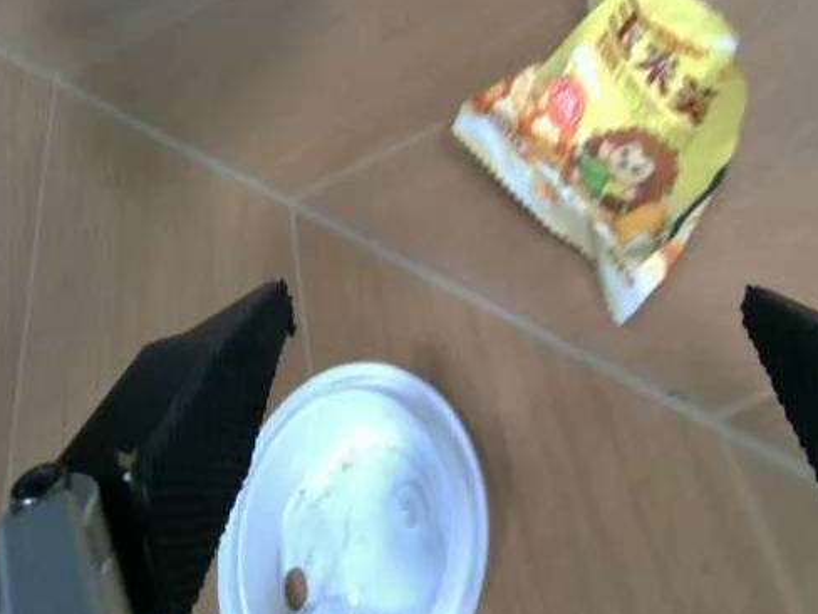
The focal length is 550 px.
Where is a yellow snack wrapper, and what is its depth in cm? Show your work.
Position in the image: (609, 136)
Opposite edges: (540, 219), (713, 10)
Size in the image = √((713 - 540)² + (219 - 10)²) = 271 px
True size ≈ 11.2 cm
Distance = focal length × true size / size in the image = 550 × 11.2 / 271 = 22.7 cm
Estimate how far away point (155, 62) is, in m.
0.328
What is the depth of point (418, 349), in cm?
22.6
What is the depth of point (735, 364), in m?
0.200
